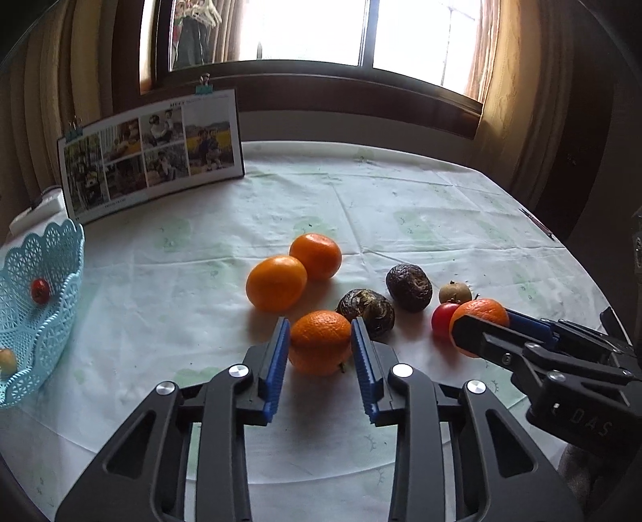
What depth does the camera see the photo board near <152, 157> at in cm? Digits only.
=> 26.2
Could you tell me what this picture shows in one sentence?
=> Robot grippers reach over a cloth-covered table with oranges, dark wrinkled fruits and small red fruits on it, beside a light blue basket and a board of photos near a window.
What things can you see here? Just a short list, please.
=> Oranges, dark wrinkled fruits, small red fruits, blue basket, photo calendar or board, table, window, curtains, grippers
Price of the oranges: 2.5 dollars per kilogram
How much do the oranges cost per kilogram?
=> 2.5 dollars
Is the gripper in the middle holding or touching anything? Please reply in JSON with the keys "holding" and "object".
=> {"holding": false, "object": null}
What's the camera's distance to the red cherry tomato near <441, 319> in cm? Digits only.
=> 15.7
Estimate the true distance between the table near <401, 209> and the photo board near <152, 157>. Answer in cm. Digits only.
=> 35.0
how about the table near <401, 209>, is it farther than 80cm from the camera
Return a boolean.
=> False
